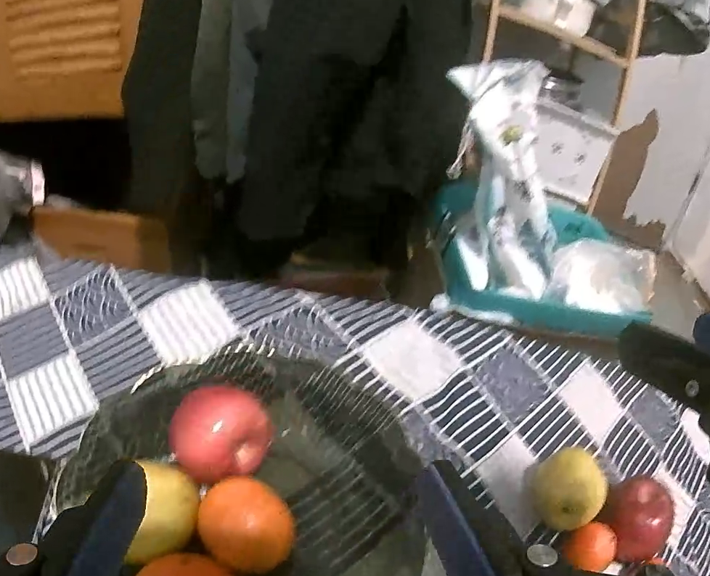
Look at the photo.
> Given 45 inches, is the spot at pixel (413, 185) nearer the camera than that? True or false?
True
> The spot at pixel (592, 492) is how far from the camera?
The estimated depth of the spot at pixel (592, 492) from the camera is 10.8 inches.
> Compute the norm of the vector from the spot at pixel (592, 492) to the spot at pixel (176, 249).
Measured point to point, the spot at pixel (592, 492) and the spot at pixel (176, 249) are 30.7 inches apart.
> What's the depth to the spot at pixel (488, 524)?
The spot at pixel (488, 524) appears at a camera distance of 3.3 inches.
